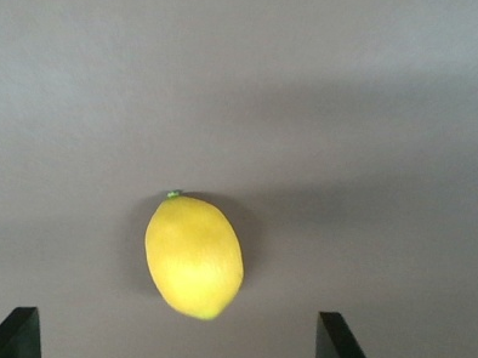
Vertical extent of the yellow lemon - 0.044 m
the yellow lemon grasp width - 0.072 m
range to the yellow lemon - 0.285 m
